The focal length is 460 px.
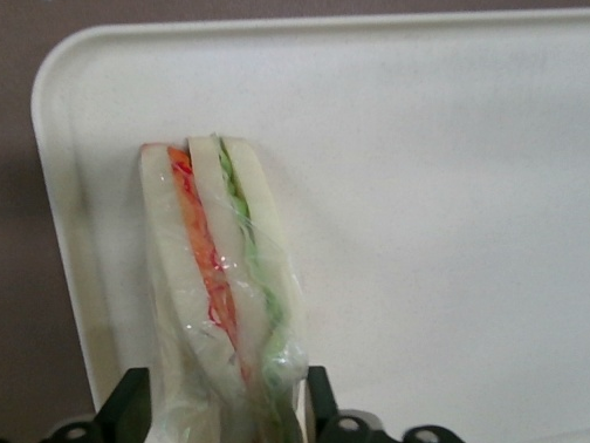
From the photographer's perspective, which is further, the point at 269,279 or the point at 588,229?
the point at 588,229

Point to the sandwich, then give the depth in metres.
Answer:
[220,295], 0.151 metres

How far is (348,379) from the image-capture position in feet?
0.82

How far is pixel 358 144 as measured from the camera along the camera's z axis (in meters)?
0.22

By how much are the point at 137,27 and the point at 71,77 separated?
1.36 inches

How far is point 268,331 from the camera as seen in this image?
0.15 meters

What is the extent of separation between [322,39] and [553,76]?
12.2 centimetres

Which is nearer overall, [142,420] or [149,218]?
[142,420]

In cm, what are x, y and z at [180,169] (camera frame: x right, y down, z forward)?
(-4.6, -2.1, 18.3)

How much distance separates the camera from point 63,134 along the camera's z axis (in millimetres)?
193

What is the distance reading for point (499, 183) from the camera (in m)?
0.24

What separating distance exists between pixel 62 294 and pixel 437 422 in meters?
0.22

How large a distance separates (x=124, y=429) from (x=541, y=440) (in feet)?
0.90

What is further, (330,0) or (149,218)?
(330,0)

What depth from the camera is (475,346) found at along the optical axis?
0.26 m

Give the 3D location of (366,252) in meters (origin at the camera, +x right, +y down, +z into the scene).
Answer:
(0.037, 0.016, 0.234)

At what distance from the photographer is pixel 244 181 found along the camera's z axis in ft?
0.61

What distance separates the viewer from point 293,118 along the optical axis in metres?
0.21
